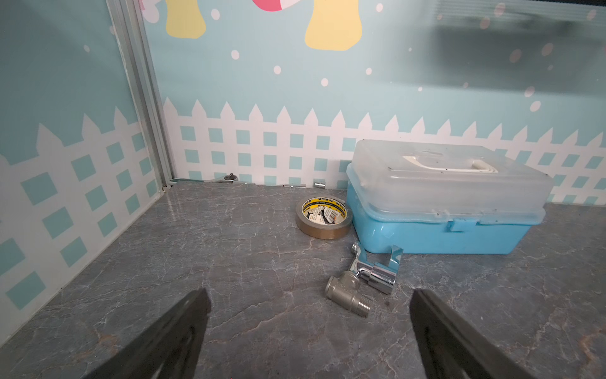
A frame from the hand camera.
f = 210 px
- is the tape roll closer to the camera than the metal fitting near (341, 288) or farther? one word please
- Farther.
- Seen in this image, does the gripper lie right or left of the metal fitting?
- Left.
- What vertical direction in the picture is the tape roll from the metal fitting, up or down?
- Up.
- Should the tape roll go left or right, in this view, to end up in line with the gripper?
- Left.
